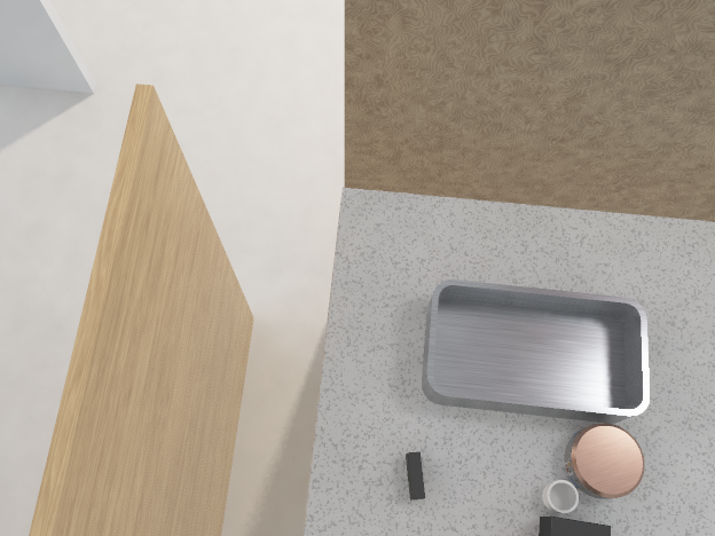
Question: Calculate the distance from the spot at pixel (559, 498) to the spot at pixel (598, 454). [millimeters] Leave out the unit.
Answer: 71

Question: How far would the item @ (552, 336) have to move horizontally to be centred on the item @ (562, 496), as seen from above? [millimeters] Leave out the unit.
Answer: 170

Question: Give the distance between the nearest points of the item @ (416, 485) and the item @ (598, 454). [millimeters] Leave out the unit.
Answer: 173

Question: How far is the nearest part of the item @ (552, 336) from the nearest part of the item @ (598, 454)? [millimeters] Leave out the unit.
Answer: 5

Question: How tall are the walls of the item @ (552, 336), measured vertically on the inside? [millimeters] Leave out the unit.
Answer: 54

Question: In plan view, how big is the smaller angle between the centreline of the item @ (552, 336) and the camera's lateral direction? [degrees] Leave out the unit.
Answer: 6

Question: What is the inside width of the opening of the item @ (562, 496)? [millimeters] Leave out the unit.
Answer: 31

